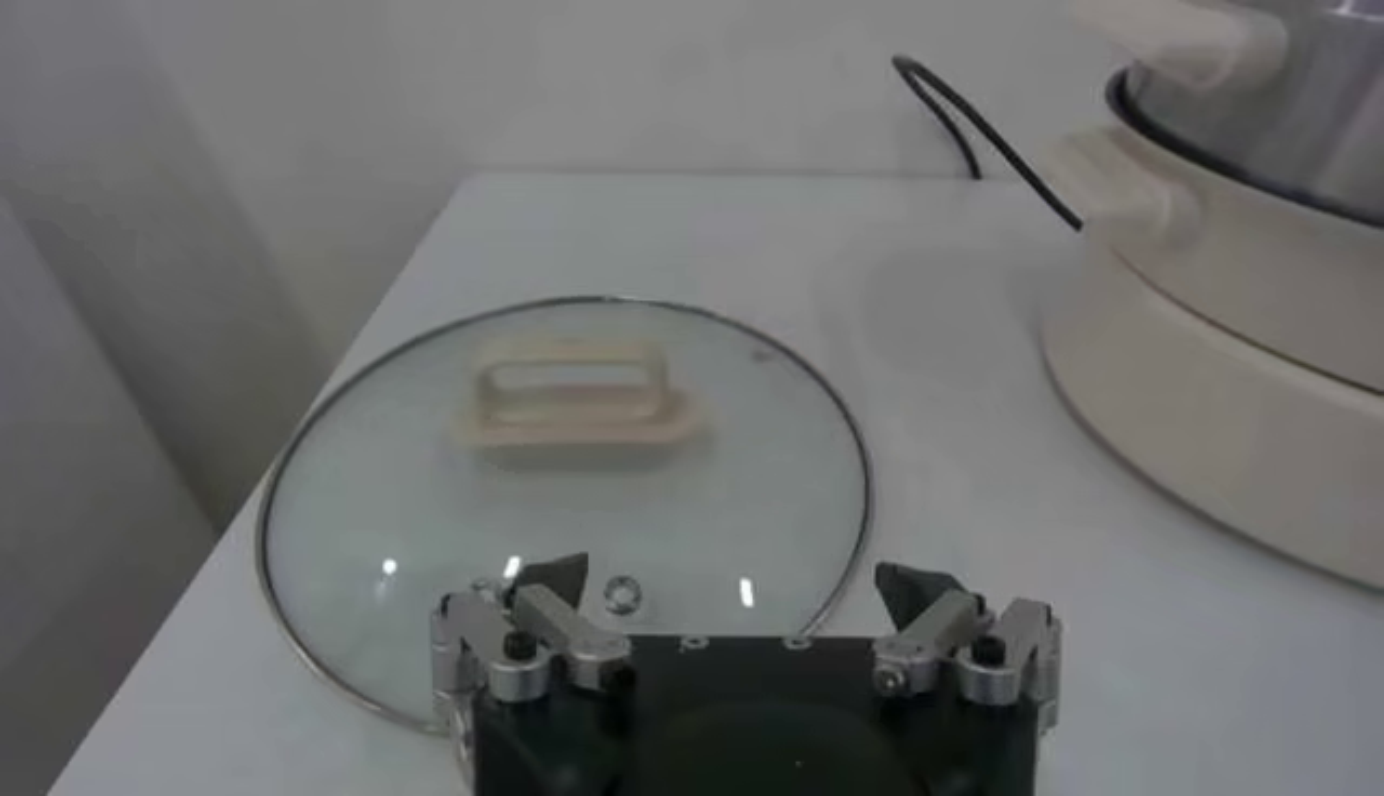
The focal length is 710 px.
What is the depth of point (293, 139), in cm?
61.0
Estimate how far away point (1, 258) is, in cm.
49.2
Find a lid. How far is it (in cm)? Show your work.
Pixel: (613, 429)
Edge pixels: (261, 571), (852, 420)
Size in pixels = sqrt((852 - 261)^2 + (571 - 420)^2) = 610 px
Physical size: about 27.9 cm
Distance from the camera = focal length * physical size / size in pixels = 710 * 27.9 / 610 = 32.5 cm
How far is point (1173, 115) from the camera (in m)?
0.297
